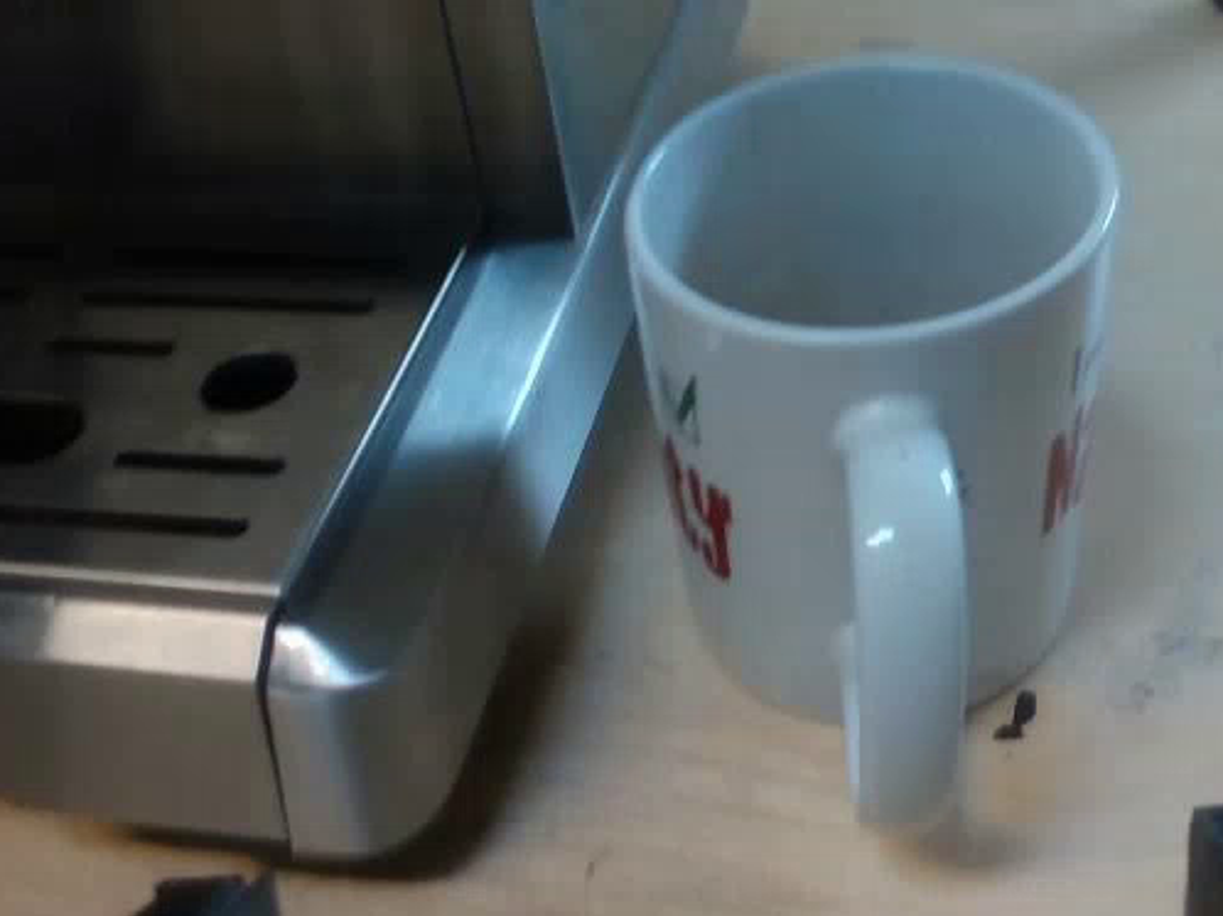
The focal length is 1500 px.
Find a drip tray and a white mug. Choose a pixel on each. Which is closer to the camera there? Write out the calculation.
Drip tray: pixel (168, 416), depth ~ 29.1 cm
White mug: pixel (978, 465), depth ~ 24.8 cm
Depths: 24.8 < 29.1
Closer: white mug
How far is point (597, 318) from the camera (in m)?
0.329
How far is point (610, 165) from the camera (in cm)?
34.2
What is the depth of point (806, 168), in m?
0.286
